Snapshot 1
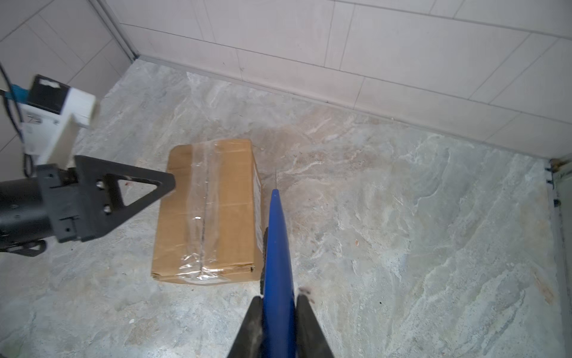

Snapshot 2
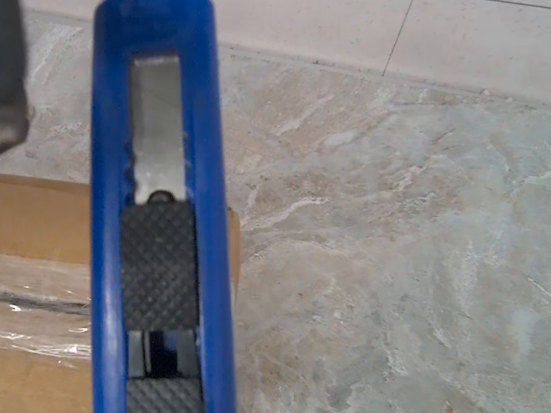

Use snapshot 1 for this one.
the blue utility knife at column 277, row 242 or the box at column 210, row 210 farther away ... box
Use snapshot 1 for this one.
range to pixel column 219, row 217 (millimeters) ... 265
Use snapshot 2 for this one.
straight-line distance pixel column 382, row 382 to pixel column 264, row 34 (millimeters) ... 372
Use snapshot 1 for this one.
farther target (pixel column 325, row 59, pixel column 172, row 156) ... pixel column 325, row 59
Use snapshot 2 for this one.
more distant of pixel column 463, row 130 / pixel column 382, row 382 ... pixel column 463, row 130
